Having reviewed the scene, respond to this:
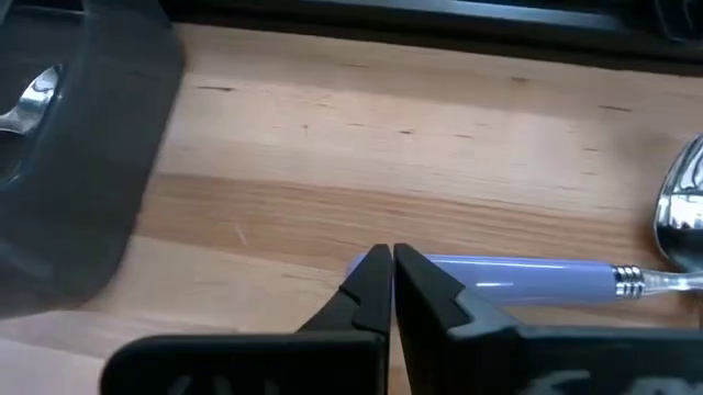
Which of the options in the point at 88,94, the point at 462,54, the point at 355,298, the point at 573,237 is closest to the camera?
the point at 355,298

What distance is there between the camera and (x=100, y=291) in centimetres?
13.3

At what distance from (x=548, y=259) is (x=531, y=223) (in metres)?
0.015

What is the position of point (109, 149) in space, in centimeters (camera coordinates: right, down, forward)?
(-8.5, -1.7, 12.0)

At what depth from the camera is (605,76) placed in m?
0.148

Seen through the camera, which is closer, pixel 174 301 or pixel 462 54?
pixel 174 301

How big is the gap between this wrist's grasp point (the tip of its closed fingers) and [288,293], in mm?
47

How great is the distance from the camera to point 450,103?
0.493 ft

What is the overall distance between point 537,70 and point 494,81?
1.9 cm

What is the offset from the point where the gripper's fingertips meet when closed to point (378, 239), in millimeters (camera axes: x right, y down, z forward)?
(-3, -3, 28)

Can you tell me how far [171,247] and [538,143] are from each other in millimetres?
152

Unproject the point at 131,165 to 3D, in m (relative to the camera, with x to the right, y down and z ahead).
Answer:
(-0.084, -0.013, 0.132)

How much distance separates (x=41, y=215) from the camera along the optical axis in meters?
0.099

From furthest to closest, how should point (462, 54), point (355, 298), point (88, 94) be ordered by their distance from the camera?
1. point (462, 54)
2. point (88, 94)
3. point (355, 298)

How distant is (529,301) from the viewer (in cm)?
12.3

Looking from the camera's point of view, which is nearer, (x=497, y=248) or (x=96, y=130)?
(x=96, y=130)

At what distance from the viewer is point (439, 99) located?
5.94 inches

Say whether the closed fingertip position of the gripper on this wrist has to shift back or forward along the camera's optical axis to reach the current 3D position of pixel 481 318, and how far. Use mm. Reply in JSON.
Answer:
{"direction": "back", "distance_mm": 47}

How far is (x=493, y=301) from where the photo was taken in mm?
123

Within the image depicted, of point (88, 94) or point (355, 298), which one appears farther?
point (88, 94)

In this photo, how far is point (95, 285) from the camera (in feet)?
0.418

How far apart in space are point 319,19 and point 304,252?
103 mm

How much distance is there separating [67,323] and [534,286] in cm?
17.2

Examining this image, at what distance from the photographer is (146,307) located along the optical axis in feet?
0.440

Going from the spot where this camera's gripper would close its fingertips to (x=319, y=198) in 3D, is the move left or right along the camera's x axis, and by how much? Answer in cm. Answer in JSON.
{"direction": "left", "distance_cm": 2.6}

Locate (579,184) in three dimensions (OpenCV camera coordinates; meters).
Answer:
(0.087, -0.006, 0.138)

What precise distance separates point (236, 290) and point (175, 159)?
6.1cm
